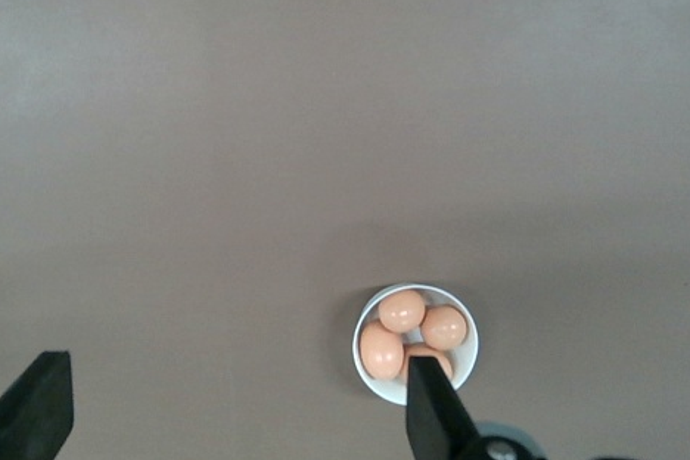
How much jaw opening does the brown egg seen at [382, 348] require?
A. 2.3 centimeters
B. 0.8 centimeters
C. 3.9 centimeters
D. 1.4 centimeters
C
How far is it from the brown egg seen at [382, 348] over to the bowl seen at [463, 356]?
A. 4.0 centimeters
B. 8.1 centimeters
B
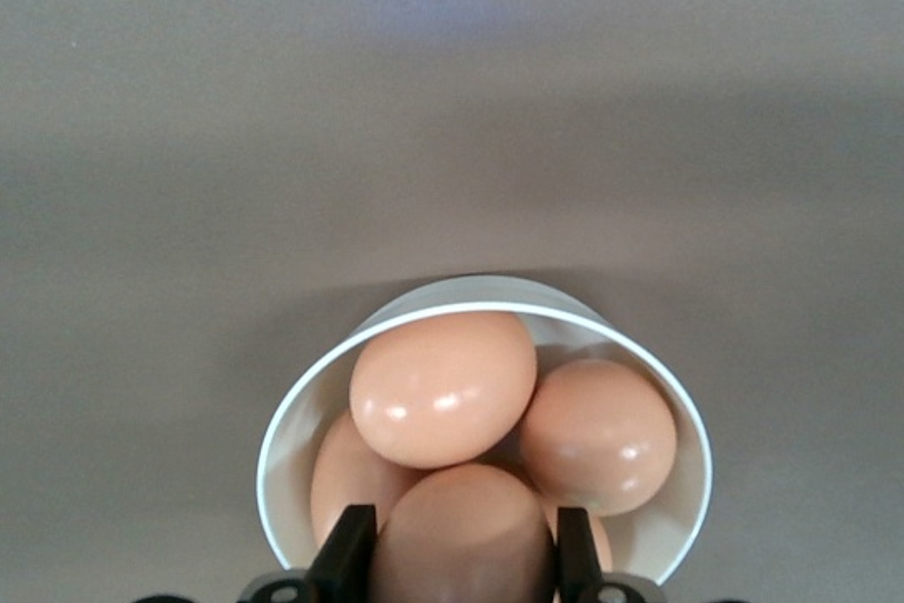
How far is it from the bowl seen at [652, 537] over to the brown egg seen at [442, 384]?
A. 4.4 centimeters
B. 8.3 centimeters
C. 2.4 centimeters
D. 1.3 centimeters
B
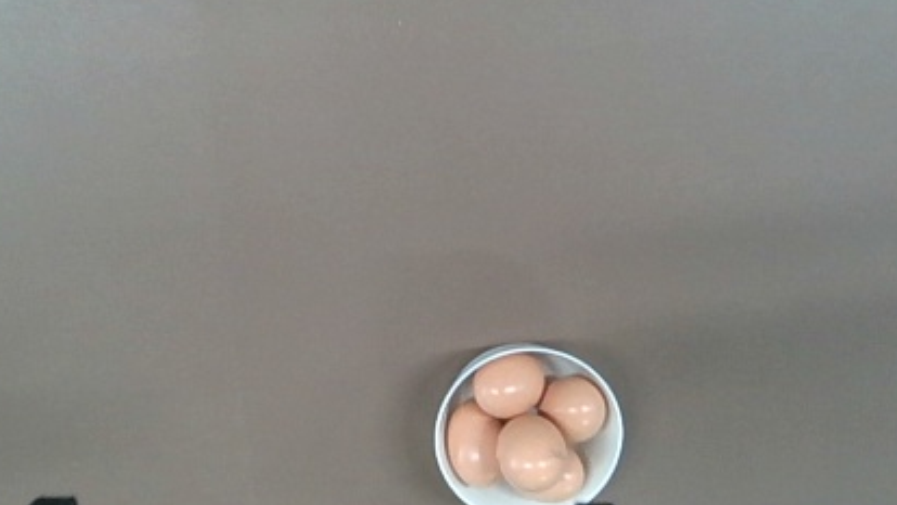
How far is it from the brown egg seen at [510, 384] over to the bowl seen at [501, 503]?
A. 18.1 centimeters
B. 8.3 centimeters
B
